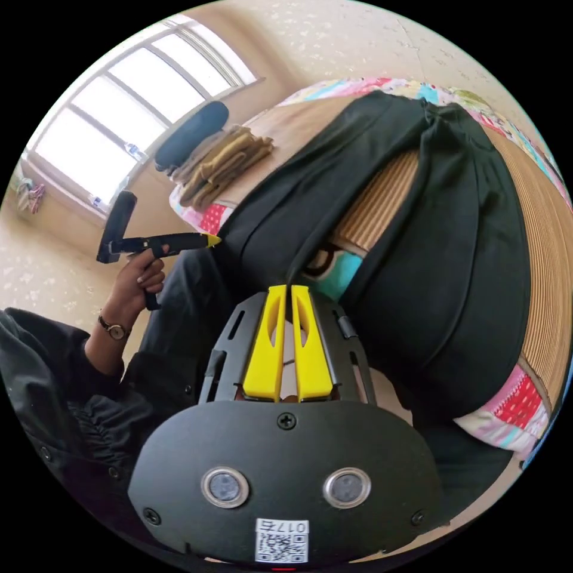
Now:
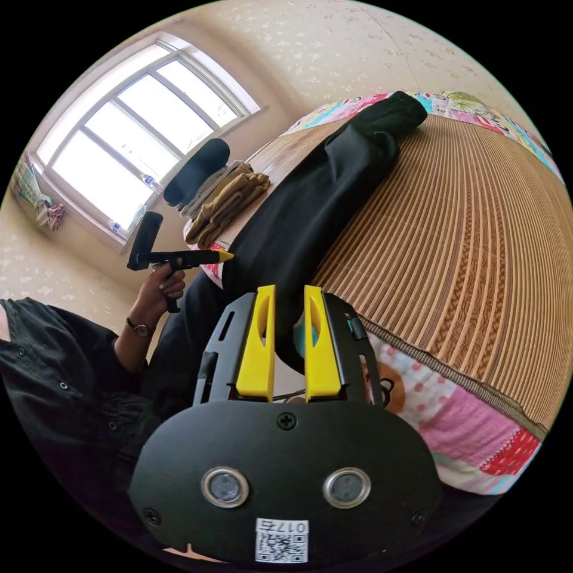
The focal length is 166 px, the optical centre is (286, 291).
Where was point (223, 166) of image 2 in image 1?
[219, 129]
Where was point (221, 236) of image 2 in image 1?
[221, 196]
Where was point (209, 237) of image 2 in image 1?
[207, 198]
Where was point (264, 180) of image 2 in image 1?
[268, 142]
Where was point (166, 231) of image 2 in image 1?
[150, 203]
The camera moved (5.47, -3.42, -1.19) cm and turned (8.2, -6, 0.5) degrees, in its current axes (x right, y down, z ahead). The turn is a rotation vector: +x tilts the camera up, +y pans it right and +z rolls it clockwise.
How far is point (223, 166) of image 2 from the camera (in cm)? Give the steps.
In image 1: (219, 129)
Lens distortion: too large to triangulate
Estimated depth ~ 56.3 cm
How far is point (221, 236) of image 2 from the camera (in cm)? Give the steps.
In image 1: (221, 196)
Lens distortion: too large to triangulate
Estimated depth ~ 45.5 cm
